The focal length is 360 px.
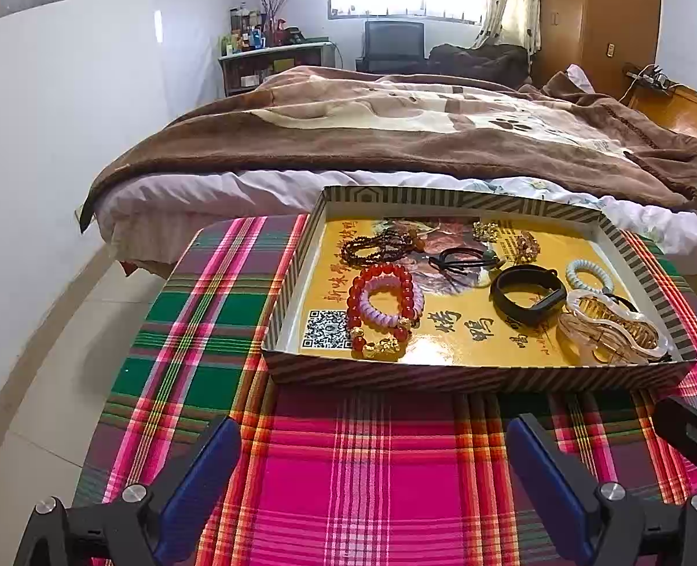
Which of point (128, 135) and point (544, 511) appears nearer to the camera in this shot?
point (544, 511)

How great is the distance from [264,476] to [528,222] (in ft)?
1.189

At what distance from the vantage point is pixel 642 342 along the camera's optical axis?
192 mm

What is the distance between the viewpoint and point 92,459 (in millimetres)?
177

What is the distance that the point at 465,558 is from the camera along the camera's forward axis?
13.3cm

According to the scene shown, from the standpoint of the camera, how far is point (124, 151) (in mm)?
1328

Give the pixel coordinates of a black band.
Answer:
[528, 292]

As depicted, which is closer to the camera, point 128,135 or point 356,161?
point 356,161

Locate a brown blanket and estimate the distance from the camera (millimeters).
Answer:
(409, 133), 785 millimeters

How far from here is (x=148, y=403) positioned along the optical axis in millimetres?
215

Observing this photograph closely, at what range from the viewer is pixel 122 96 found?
1225mm

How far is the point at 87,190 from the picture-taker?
1136mm

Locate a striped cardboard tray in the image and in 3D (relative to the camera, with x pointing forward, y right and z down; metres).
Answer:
(473,376), at (0.193, 0.072, 0.054)

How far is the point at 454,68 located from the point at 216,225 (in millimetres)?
2205

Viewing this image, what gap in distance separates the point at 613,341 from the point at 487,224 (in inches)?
8.08

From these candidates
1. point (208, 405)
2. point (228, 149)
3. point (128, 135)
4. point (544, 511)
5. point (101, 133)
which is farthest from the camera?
point (128, 135)

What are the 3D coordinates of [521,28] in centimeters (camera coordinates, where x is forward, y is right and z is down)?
(186.7, 118.6, -190.5)

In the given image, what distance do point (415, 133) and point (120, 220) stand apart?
680 millimetres

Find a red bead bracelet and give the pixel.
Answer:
(383, 292)

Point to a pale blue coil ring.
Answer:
(589, 275)

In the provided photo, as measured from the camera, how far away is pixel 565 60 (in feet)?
5.106

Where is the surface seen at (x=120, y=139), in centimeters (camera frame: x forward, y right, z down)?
(128.8, -104.3, -67.5)
